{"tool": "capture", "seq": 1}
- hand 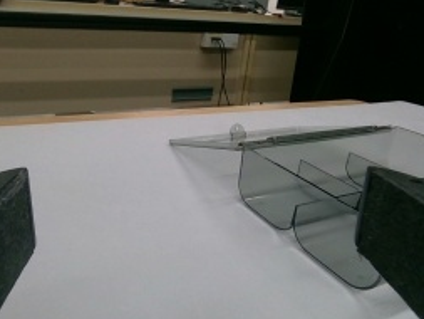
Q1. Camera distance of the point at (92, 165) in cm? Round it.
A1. Maybe 31 cm.

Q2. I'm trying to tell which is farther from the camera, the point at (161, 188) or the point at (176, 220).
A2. I'd go with the point at (161, 188).

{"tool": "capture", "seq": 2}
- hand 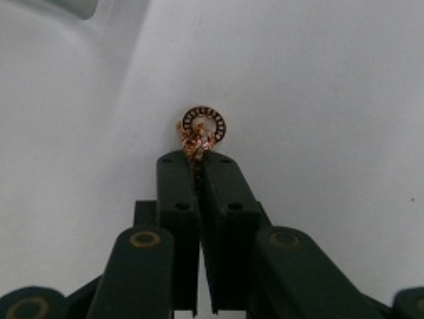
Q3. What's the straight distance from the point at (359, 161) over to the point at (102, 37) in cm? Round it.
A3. The distance is about 8 cm.

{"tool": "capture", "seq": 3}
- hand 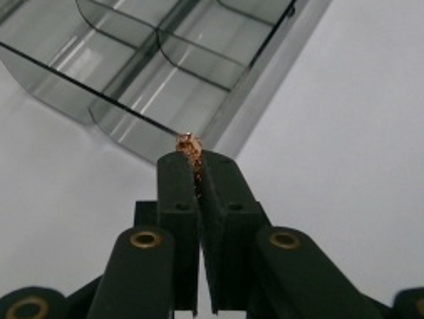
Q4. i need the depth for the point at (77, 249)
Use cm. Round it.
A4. About 17 cm.

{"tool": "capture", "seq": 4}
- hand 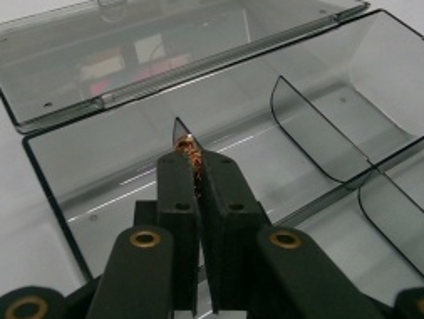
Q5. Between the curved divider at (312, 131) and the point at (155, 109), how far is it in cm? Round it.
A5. Just about 8 cm.

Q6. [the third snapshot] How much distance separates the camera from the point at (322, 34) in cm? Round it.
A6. It's 23 cm away.

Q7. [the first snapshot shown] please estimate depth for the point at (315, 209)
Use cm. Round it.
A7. The point at (315, 209) sits about 23 cm away.

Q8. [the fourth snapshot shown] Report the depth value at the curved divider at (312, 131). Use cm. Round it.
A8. That's 19 cm.

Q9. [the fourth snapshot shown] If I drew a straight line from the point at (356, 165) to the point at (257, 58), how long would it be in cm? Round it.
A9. I get 7 cm.

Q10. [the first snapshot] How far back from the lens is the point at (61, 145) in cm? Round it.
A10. The camera is 35 cm from the point at (61, 145).

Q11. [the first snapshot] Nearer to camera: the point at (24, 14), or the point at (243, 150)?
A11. It looks like the point at (243, 150) is nearer.

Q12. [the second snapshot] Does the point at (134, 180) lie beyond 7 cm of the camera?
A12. Yes

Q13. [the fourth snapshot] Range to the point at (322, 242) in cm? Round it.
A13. Close to 16 cm.

